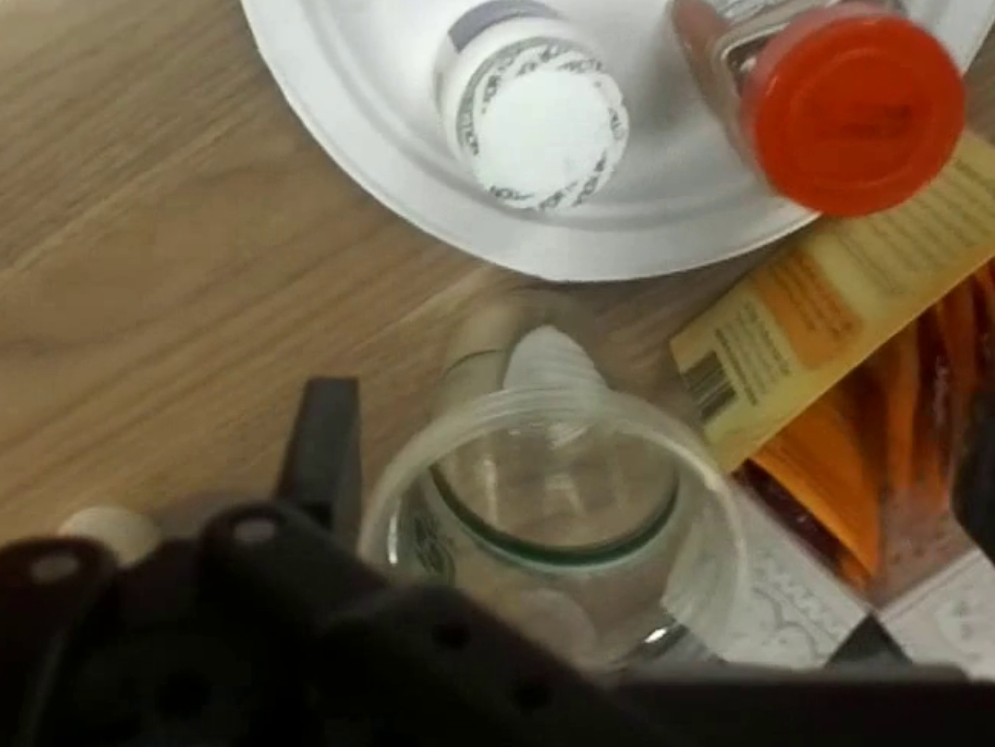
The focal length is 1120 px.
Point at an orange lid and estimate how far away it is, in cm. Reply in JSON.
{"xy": [851, 98], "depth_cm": 23.4}
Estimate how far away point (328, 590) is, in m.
0.10
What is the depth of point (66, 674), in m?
0.09
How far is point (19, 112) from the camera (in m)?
0.35
